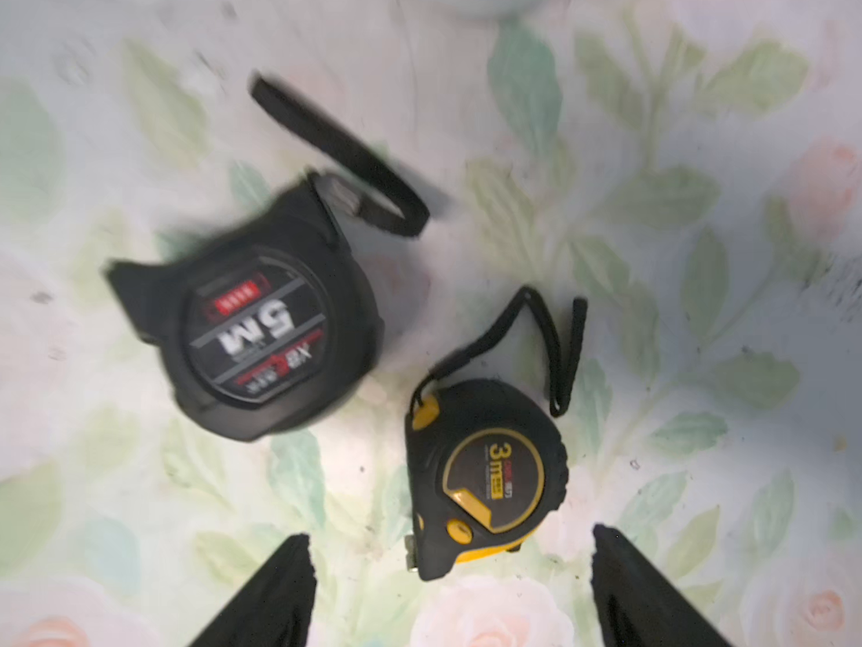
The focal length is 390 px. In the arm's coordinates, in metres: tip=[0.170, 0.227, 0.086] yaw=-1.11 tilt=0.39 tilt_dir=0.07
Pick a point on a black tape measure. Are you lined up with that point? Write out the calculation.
Black tape measure: pixel (485, 450)
Where the gripper would land: (425, 461)
Offset right in the image ≈ 0.021 m
Offset up in the image ≈ 0.003 m
Image right, in the arm's axes = (cos(yaw), sin(yaw)) = (cos(-1.11), sin(-1.11)) = (0.445, -0.896)
Image up, in the arm's axes = (-sin(yaw), cos(yaw)) = (0.896, 0.445)
Move = offset right × image right + offset up × image up = 0.021 × (0.445, -0.896) + 0.003 × (0.896, 0.445) = (0.012, -0.017) m
New position = tip + move = (0.170, 0.227) + (0.012, -0.017) = (0.182, 0.210) m
Length of the move = √(0.012² + (-0.017)²) = 0.021 m
Lined up (within 0.02 m)? 0.021 ≥ 0.02, so no
